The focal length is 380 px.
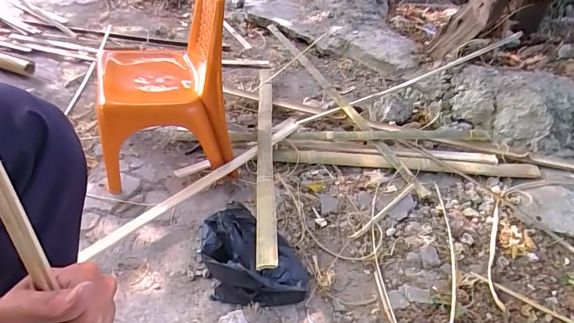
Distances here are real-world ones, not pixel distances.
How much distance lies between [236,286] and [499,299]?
49.0cm

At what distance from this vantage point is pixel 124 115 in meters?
0.809

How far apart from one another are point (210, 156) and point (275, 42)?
29.79 inches

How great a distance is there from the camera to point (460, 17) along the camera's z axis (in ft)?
3.807

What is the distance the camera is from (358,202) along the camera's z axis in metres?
0.878

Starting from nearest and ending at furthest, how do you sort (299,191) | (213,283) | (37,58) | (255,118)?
1. (213,283)
2. (299,191)
3. (255,118)
4. (37,58)

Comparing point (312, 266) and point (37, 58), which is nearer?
point (312, 266)

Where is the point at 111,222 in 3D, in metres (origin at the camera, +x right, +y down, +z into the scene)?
(-0.383, 0.133, 0.825)

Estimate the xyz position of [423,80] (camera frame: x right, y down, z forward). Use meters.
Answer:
(0.422, -0.249, 1.167)

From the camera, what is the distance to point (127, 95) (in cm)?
82.2

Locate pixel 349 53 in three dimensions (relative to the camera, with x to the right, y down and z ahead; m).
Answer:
(0.227, -0.390, 1.370)

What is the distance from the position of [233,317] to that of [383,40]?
42.79 inches

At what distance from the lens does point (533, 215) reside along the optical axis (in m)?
0.851

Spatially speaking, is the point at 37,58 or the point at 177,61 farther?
the point at 37,58

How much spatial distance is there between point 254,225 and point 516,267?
21.08 inches

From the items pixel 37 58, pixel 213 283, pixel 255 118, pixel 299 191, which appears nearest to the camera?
pixel 213 283

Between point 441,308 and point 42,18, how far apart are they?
1.852m

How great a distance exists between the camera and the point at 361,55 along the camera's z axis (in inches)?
53.83

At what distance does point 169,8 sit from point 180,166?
1.167 m

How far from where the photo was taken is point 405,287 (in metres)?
0.739

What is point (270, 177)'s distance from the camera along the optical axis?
2.806 feet

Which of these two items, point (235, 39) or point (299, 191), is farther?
point (235, 39)

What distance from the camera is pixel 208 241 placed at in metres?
0.701
